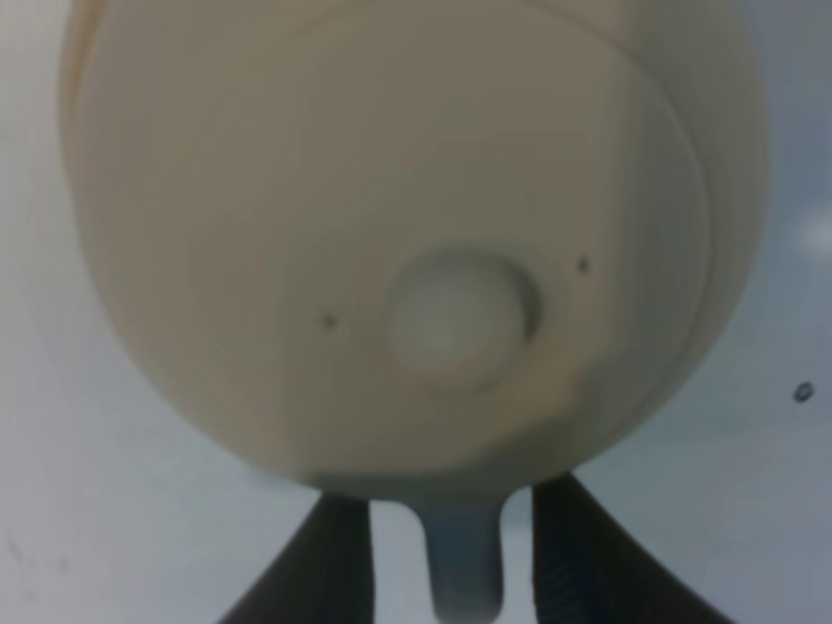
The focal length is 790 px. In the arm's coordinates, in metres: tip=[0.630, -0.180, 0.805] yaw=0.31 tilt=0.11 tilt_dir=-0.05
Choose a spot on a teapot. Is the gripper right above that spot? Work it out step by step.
Teapot: pixel (390, 195)
Going straight down, the gripper lands at: (396, 342)
Gap right in the image ≈ -0.008 m
Gap up in the image ≈ 0.053 m
Image right, in the arm's axes = (cos(yaw), sin(yaw)) = (cos(0.31), sin(0.31)) = (0.952, 0.305)
Image up, in the arm's axes = (-sin(yaw), cos(yaw)) = (-0.305, 0.952)
Move = gap right × image right + gap up × image up = -0.008 × (0.952, 0.305) + 0.053 × (-0.305, 0.952) = (-0.024, 0.048) m
Target = tip + move = (0.630, -0.180) + (-0.024, 0.048) = (0.606, -0.132) m
Distance to move = √((-0.024)² + 0.048²) = 0.054 m
Lined up (within 0.02 m)? 0.054 ≥ 0.02, so no
